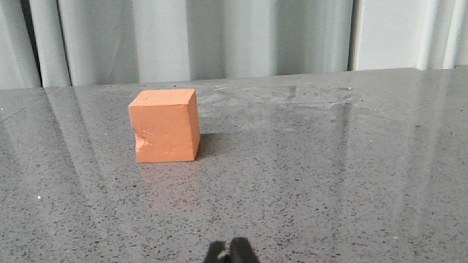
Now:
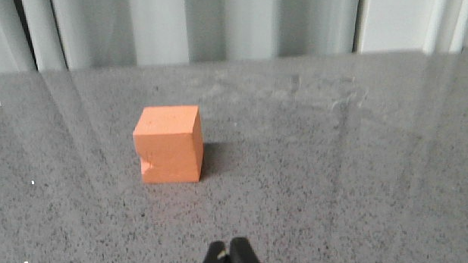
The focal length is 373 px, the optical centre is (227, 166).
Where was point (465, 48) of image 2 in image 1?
[457, 66]
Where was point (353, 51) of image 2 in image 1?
[348, 71]
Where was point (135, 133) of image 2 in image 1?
[130, 106]
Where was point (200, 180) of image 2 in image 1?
[195, 160]
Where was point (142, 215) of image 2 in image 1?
[134, 186]
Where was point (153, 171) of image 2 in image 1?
[148, 149]
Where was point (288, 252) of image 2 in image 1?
[285, 212]
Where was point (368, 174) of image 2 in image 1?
[367, 153]
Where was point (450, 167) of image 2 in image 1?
[451, 146]
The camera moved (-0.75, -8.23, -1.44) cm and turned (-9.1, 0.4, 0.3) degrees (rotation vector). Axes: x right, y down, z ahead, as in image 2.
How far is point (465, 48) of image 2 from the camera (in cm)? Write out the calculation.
In image 1: (457, 66)
Lens distortion: small
With the camera's turn undone = (457, 66) rotated by (9.1, -0.4, -0.3) degrees = (466, -2)
Parallax in y = -2 - 48 = -50 px
Pixels from centre = -2 - 166 = -168 px
Depth = (focal length * move down - pixels from centre * move ahead) / parallax = (373 * (-8.23) - (-168) * (-1.44)) / (-50) = (-3069.79 - 241.92) / (-50) = -3311.71 / (-50) = 66.2 cm
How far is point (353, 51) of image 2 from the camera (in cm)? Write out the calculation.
In image 1: (348, 71)
Lens distortion: small
With the camera's turn undone = (348, 71) rotated by (9.1, -0.4, -0.3) degrees = (351, 4)
Parallax in y = 4 - 51 = -47 px
Pixels from centre = 4 - 166 = -162 px
Depth = (focal length * move down - pixels from centre * move ahead) / parallax = (373 * (-8.23) - (-162) * (-1.44)) / (-47) = (-3069.79 - 233.28) / (-47) = -3303.07 / (-47) = 70.3 cm
